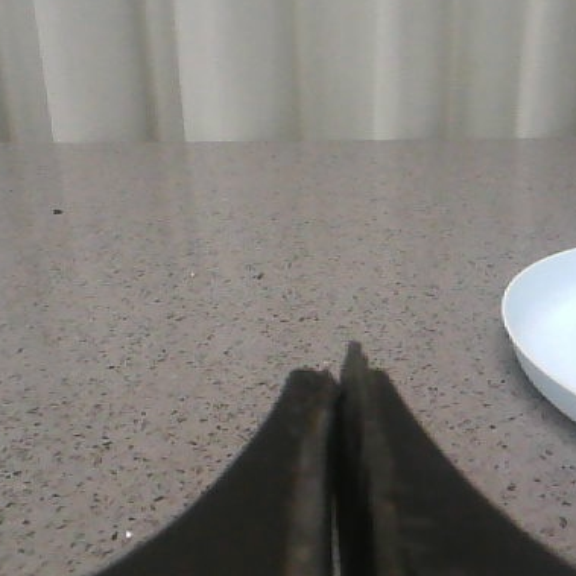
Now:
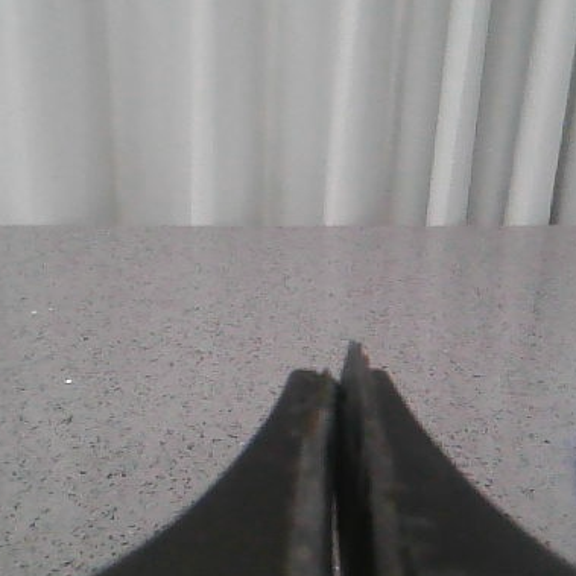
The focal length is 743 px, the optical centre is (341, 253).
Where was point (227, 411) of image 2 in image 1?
[422, 275]
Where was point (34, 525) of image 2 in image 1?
[227, 352]
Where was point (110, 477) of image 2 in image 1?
[302, 321]
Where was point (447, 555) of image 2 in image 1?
on the gripper
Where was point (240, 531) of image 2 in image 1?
on the gripper
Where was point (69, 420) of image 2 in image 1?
[259, 277]
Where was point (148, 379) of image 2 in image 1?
[337, 249]
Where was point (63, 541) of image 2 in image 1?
[256, 367]
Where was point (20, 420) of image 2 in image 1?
[212, 275]
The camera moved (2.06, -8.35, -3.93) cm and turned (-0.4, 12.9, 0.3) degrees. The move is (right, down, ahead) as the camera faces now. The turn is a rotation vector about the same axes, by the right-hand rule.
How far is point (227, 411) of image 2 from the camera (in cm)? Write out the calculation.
Same point in image 1: (422, 275)
Lens distortion: small
Without the rotation = (422, 275) rotated by (0.4, -12.9, -0.3) degrees = (254, 270)
Disparity in y = 270 − 411 = -141 px
Pixels from centre = 270 − 253 = 17 px
Depth = (focal length × move down − pixels from centre × move ahead) / disparity = (743 × (-8.35) − 17 × (-3.93)) / (-141) = (-6204.05 − (-66.81)) / (-141) = -6137.24 / (-141) = 43.5 cm
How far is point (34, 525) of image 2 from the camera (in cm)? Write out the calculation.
Same point in image 1: (227, 352)
Lens distortion: small
Without the rotation = (227, 352) rotated by (0.4, -12.9, -0.3) degrees = (47, 354)
Disparity in y = 354 − 525 = -171 px
Pixels from centre = 354 − 253 = 101 px
Depth = (focal length × move down − pixels from centre × move ahead) / disparity = (743 × (-8.35) − 101 × (-3.93)) / (-171) = (-6204.05 − (-396.93)) / (-171) = -5807.12 / (-171) = 34.0 cm
